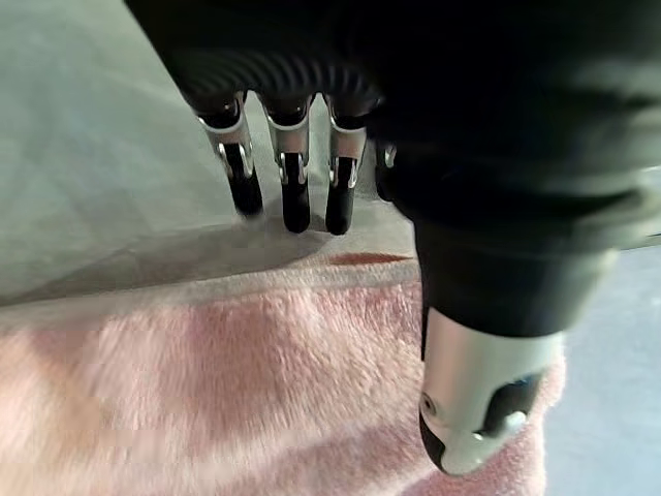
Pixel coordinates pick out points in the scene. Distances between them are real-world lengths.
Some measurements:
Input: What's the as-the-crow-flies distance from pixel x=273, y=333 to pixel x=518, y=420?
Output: roughly 8.1 cm
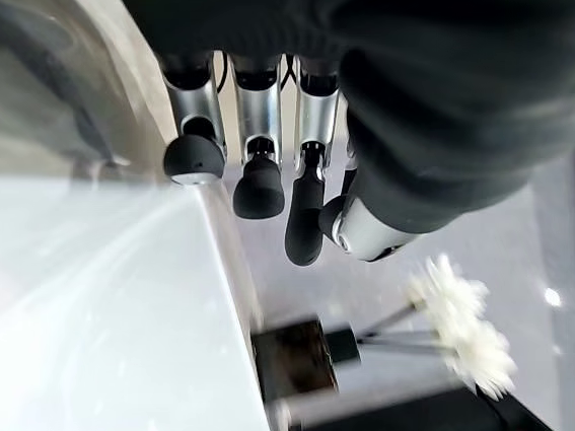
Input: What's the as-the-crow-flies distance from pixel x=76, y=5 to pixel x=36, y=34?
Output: roughly 2.5 cm
